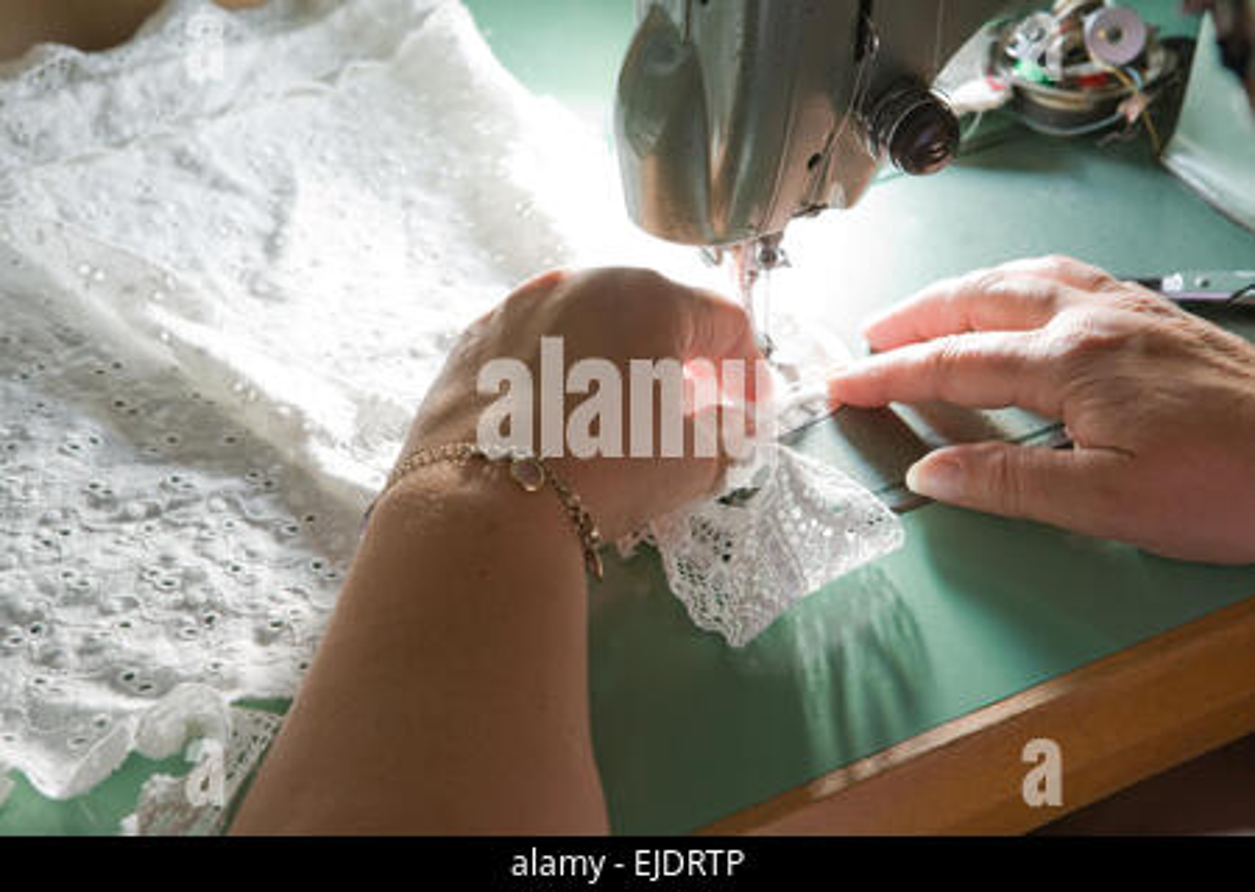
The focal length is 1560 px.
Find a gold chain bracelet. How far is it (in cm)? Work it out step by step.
Pixel: (525, 480)
Edges: (419, 450), (601, 533)
Size in the image = √((601 − 419)² + (533 − 450)²) = 200 px
True size ≈ 6.0 cm
Depth = focal length × true size ÷ size in the image = 1560 × 6.0 ÷ 200 = 46.8 cm
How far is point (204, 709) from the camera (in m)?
0.446
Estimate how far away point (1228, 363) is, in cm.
50.2
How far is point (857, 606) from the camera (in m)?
0.488
